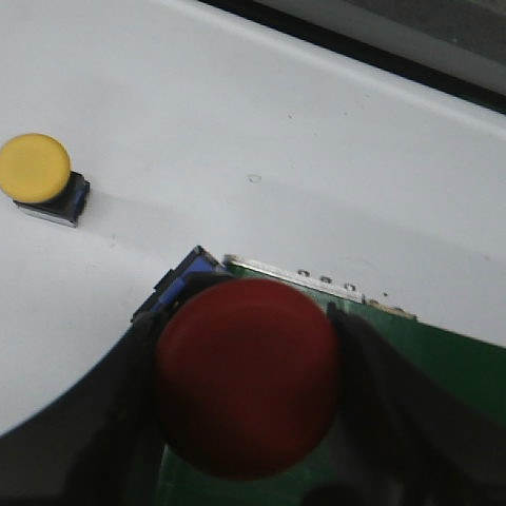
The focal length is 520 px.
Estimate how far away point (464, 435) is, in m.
0.07
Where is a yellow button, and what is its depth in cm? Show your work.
Position in the image: (32, 166)
Endpoints: (32, 134), (32, 202)
Size in the image = 202 − 134 = 68 px
Physical size ≈ 3.7 cm
Depth = focal length × physical size / size in the image = 520 × 3.7 / 68 = 28.3 cm
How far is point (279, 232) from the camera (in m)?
0.36
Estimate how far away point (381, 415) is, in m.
0.09
